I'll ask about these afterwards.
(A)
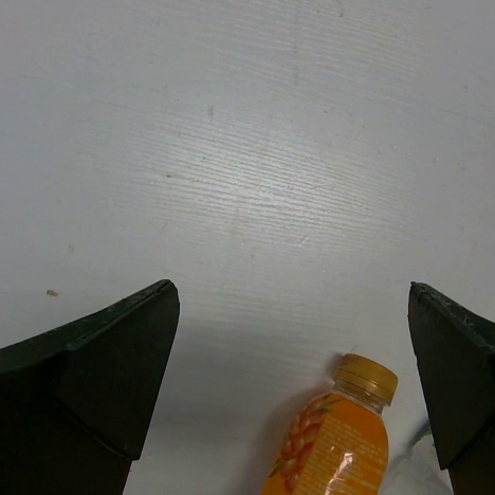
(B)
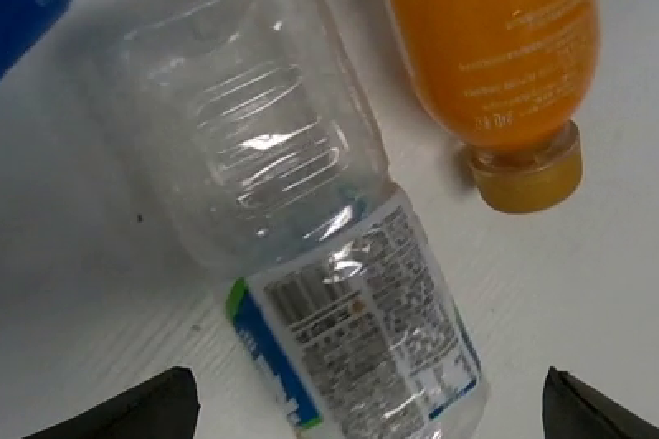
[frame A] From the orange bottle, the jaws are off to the left as seen in the photo.
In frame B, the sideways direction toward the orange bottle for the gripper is right.
